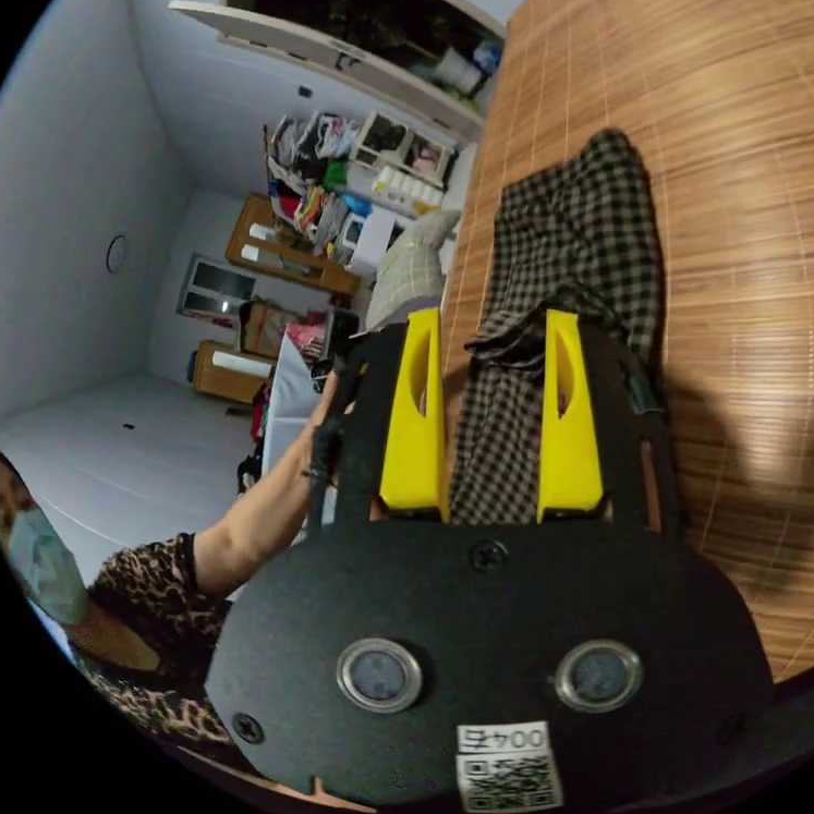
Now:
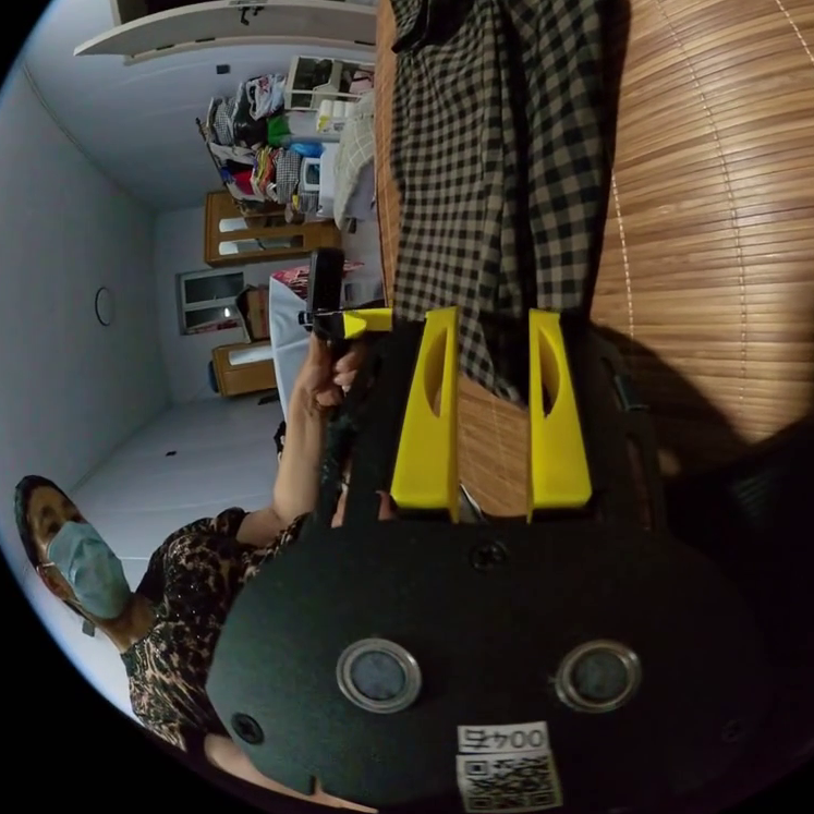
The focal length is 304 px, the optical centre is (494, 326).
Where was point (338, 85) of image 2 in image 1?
[404, 156]
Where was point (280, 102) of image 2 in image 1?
[346, 151]
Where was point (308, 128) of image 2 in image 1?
[364, 185]
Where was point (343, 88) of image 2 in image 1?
[408, 161]
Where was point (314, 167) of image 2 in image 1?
[357, 225]
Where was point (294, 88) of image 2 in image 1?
[363, 144]
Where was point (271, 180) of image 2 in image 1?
[314, 221]
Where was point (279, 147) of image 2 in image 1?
[331, 192]
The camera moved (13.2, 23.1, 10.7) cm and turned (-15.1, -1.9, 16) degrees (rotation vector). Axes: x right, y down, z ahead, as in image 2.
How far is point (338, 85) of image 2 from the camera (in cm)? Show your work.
In image 1: (404, 156)
Lens distortion: too large to triangulate
Depth by eye ≈ 201.6 cm
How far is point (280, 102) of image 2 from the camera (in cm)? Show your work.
In image 1: (346, 151)
Lens distortion: too large to triangulate
Depth by eye ≈ 188.7 cm
